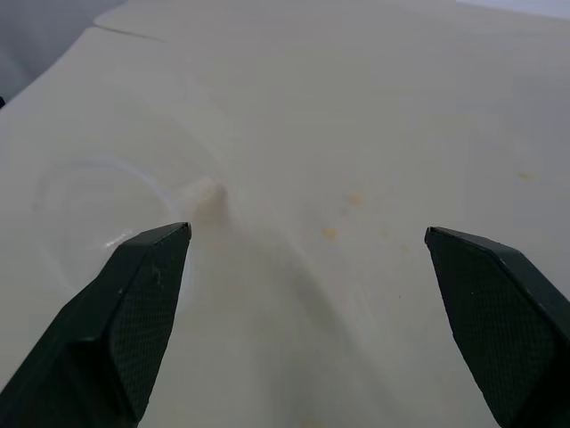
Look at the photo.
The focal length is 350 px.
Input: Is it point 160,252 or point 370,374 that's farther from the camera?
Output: point 370,374
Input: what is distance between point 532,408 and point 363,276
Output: 11.1 centimeters
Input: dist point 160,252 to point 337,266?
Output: 11.6 centimeters
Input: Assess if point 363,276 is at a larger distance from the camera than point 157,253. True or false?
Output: true
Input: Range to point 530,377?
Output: 6.2 centimeters
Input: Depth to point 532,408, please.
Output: 6.2 centimeters
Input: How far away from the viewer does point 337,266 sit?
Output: 17.7 centimeters
